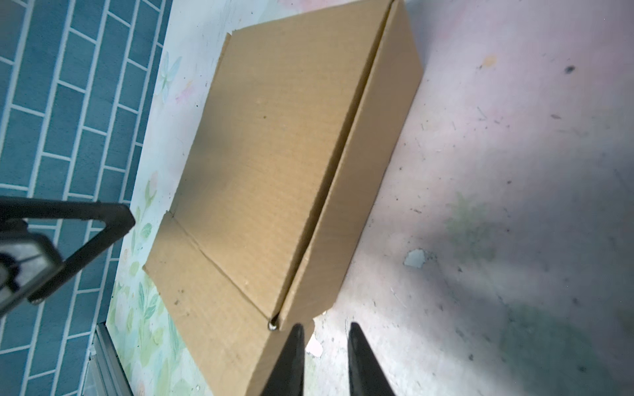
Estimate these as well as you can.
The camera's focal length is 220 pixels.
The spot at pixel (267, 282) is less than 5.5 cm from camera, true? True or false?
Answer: False
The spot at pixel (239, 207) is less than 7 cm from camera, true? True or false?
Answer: False
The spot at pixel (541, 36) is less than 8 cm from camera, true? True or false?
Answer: False
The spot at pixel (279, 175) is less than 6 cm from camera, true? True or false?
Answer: False
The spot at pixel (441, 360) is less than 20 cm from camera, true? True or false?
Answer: True
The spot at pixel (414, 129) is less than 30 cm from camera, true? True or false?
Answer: True
